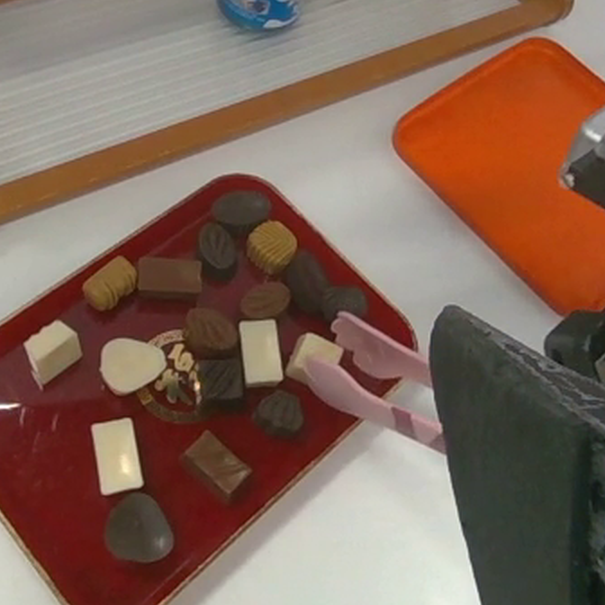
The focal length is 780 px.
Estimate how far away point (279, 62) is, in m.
0.568
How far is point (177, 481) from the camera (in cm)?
40.6
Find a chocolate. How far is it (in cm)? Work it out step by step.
Position in the image: (209, 461)
Endpoints: (191, 444), (242, 490)
Size in the image = sqrt((242 - 191)**2 + (490 - 444)**2) = 69 px
Physical size ~ 3.5 cm
Distance from the camera = focal length * physical size / size in the image = 780 * 3.5 / 69 = 39.6 cm
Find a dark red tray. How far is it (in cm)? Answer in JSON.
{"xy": [29, 458], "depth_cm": 40.1}
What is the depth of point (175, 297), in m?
0.453
